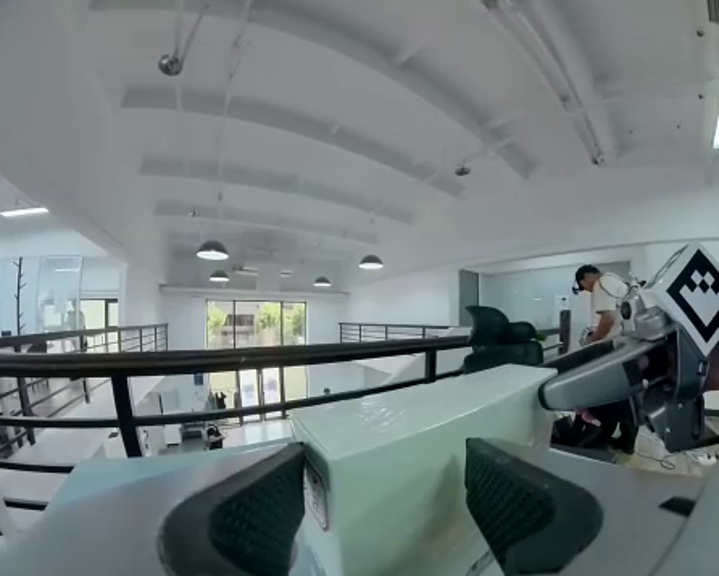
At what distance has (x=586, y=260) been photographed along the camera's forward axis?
3.713m

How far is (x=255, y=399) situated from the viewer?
7.019 meters

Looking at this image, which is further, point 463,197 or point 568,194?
point 463,197

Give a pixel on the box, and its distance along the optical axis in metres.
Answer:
[413,446], 0.081 metres

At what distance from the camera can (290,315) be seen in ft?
22.168

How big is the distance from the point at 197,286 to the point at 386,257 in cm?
504.8

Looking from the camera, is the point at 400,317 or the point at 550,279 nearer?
the point at 550,279

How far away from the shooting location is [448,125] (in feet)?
9.582

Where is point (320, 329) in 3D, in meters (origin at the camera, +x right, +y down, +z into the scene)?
(-1.144, 1.184, 6.862)

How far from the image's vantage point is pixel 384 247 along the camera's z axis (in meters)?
6.593

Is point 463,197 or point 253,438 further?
point 253,438

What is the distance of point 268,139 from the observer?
3284mm

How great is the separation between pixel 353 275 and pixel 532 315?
4773 millimetres

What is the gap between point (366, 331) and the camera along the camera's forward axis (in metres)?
6.702

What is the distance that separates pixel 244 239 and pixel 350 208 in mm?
2870

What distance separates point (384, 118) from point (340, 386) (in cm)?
684.8

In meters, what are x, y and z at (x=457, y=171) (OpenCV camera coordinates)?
(1.136, -1.432, 2.703)

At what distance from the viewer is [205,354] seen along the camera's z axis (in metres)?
0.754
